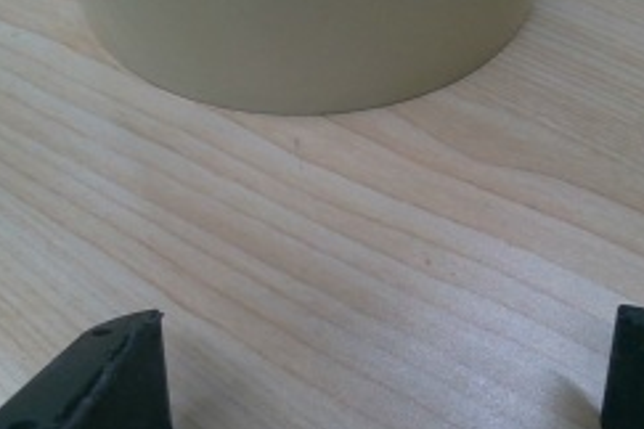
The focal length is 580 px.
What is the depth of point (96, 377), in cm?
6.5
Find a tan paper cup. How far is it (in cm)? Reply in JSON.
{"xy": [258, 46], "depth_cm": 12.3}
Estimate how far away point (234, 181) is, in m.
0.128
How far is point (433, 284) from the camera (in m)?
0.116
